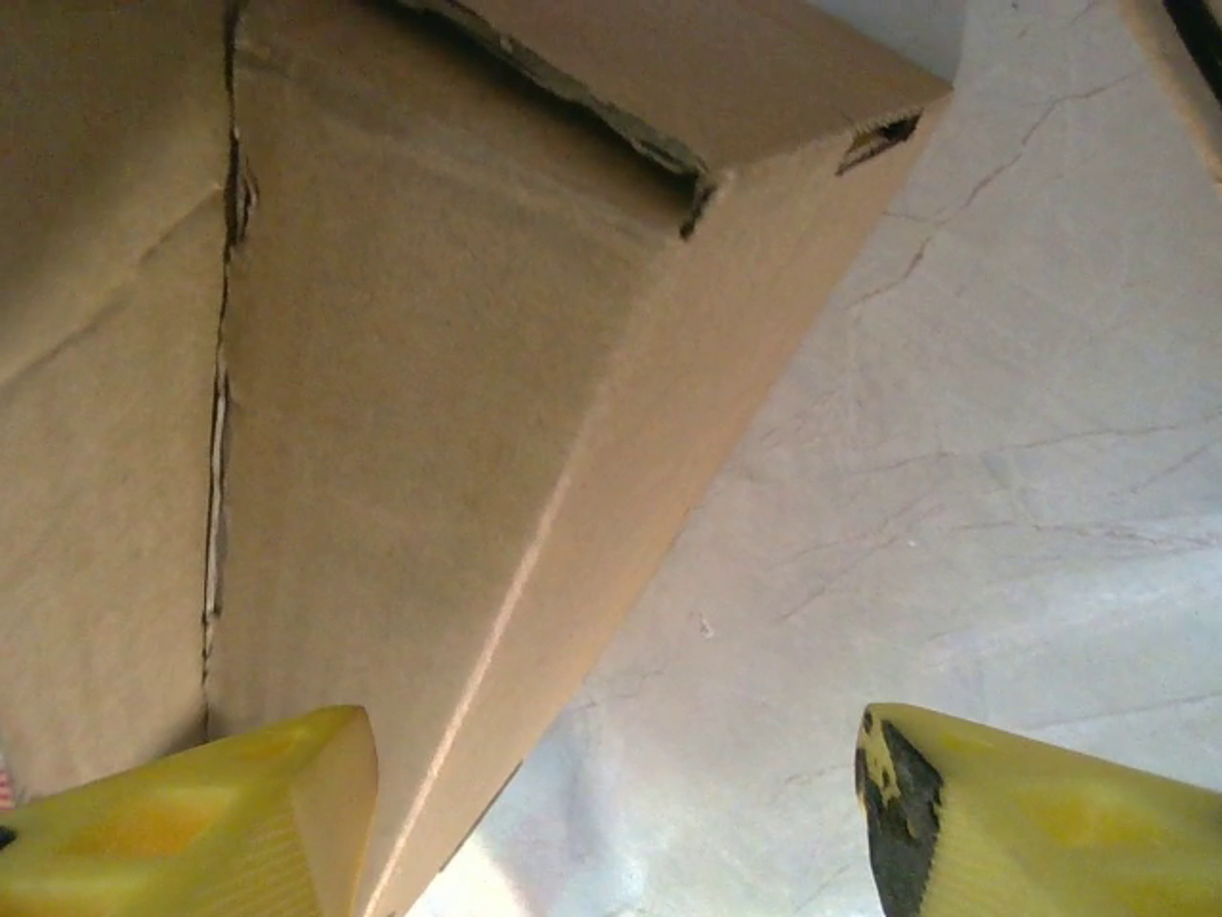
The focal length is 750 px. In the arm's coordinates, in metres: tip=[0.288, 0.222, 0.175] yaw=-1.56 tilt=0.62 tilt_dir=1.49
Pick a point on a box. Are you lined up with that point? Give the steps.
Box: at (541, 237)
Going straight down, the gripper lands at: (940, 396)
Offset right in the picture ≈ -0.003 m
Offset up in the picture ≈ 0.061 m
Picture right, in the arm's axes = (cos(yaw), sin(yaw)) = (cos(-1.56), sin(-1.56)) = (0.011, -1.000)
Picture up, in the arm's axes = (-sin(yaw), cos(yaw)) = (1.000, 0.011)
Move = offset right × picture right + offset up × picture up = -0.003 × (0.011, -1.000) + 0.061 × (1.000, 0.011) = (0.061, 0.004) m
Goal = tip + move = (0.288, 0.222) + (0.061, 0.004) = (0.349, 0.226) m
Distance to move = √(0.061² + 0.004²) = 0.061 m
Lined up (within 0.02 m)? 0.061 ≥ 0.02, so no
